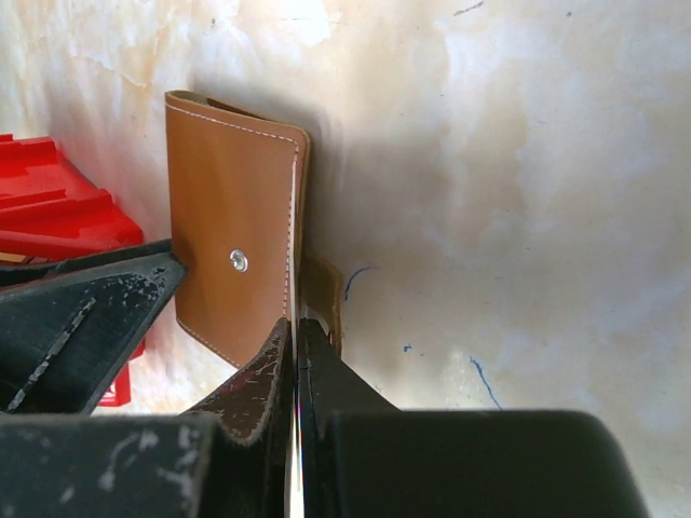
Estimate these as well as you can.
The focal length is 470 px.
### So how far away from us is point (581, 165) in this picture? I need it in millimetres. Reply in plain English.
Seen from the camera, point (581, 165) lies at a depth of 102 mm.

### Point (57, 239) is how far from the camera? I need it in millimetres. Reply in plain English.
Point (57, 239) is at a depth of 227 mm.

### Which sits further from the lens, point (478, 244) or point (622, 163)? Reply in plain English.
For point (622, 163) versus point (478, 244), the deeper object is point (478, 244).

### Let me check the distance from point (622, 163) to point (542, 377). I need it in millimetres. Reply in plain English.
The distance separating point (622, 163) and point (542, 377) is roughly 55 mm.

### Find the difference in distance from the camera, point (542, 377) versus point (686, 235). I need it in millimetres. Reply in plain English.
From the camera, point (542, 377) is more distant than point (686, 235) by 28 mm.

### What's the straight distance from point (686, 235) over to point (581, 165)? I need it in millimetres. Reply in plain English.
Straight-line distance, point (686, 235) to point (581, 165): 23 mm.

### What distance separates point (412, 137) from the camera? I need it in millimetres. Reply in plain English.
In this image, the depth of point (412, 137) is roughly 127 mm.

